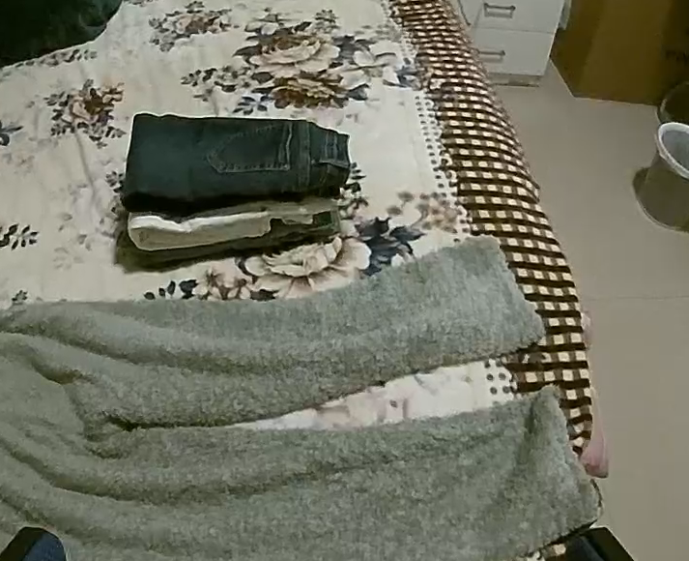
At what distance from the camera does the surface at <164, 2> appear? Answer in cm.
136.8 centimetres
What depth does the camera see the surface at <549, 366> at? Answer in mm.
777 millimetres
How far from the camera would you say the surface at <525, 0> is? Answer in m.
1.650 metres
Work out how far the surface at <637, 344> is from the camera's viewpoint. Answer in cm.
137.8 centimetres
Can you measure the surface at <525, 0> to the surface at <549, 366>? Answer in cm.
135.3 centimetres
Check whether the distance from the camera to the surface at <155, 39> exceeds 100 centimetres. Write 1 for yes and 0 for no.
1
